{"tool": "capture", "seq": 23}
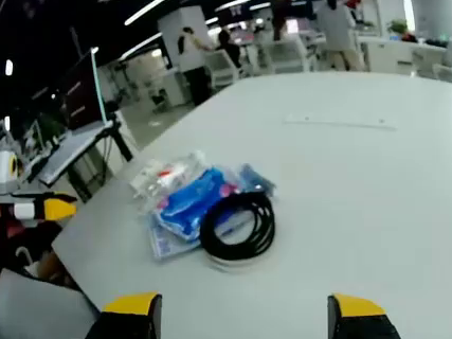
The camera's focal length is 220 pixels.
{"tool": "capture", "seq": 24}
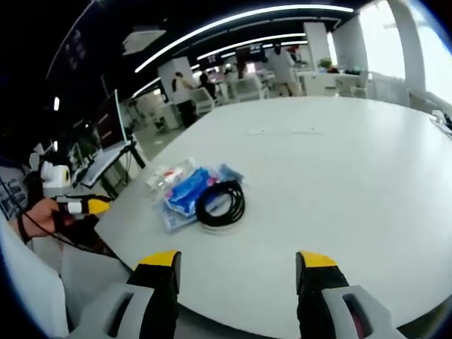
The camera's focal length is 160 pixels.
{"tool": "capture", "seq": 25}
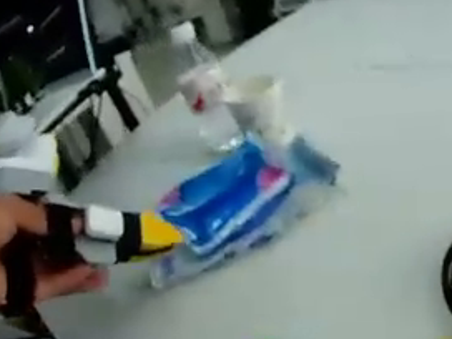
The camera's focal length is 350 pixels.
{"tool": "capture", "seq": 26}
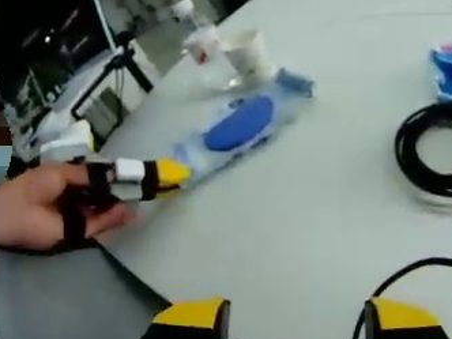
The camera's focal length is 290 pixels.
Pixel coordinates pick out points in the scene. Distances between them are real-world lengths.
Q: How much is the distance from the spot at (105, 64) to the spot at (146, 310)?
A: 0.556 metres.
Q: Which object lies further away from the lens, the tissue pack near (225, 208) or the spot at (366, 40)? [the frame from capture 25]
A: The spot at (366, 40).
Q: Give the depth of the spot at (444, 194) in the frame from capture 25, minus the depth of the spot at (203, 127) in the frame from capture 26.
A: -0.194 metres.
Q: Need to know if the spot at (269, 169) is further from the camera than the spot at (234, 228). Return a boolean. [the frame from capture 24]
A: True
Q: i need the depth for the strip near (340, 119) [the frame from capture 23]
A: 0.502 metres.
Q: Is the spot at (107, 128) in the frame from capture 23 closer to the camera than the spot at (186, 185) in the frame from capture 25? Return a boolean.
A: False
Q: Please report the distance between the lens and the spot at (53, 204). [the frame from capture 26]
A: 0.266 metres.
